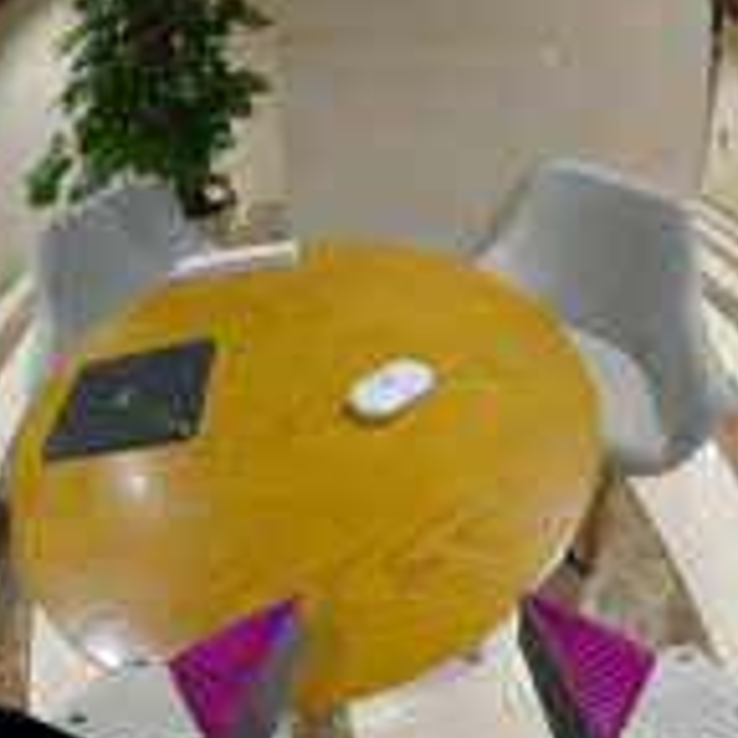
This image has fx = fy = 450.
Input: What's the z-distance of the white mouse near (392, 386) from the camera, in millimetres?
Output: Roughly 501 mm from the viewpoint.
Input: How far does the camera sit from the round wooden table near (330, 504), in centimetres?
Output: About 40.6 cm.
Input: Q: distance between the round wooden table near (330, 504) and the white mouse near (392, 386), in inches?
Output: Around 6.1 in, point to point.
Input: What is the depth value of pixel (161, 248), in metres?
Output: I'd estimate 1.294 m.
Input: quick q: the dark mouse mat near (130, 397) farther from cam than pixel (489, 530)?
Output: yes
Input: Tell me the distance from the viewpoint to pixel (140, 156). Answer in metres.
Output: The depth is 1.363 m.
